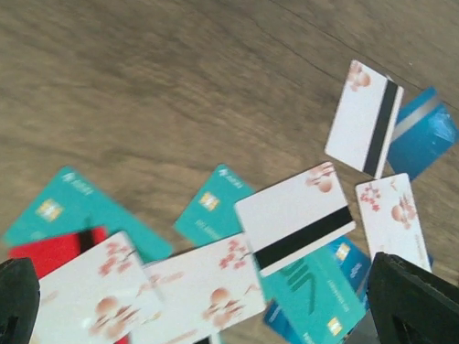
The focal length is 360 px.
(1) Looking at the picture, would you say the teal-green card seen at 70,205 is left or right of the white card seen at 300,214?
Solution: left
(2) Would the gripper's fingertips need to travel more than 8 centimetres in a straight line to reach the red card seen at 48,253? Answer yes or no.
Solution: yes
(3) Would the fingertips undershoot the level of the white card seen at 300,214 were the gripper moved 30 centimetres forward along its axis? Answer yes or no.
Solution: no
